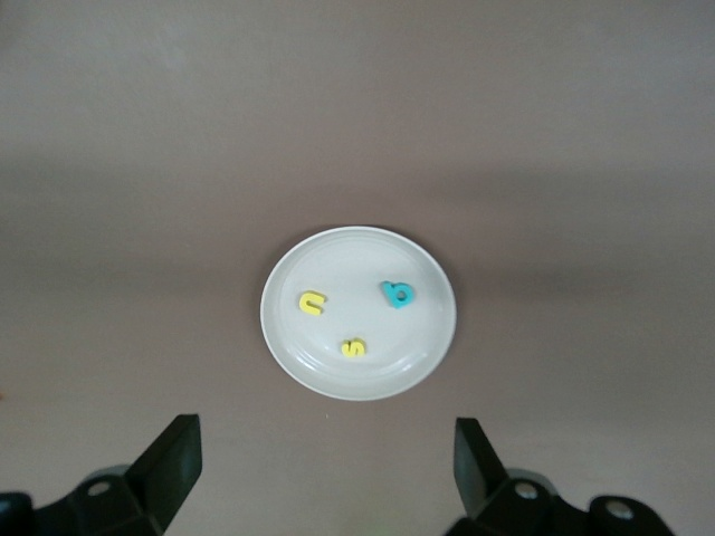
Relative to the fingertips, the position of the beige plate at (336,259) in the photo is higher.
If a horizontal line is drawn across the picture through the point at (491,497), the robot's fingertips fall above it.
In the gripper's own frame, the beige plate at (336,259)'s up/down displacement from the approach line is 4 cm up.
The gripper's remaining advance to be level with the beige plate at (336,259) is 29 cm.
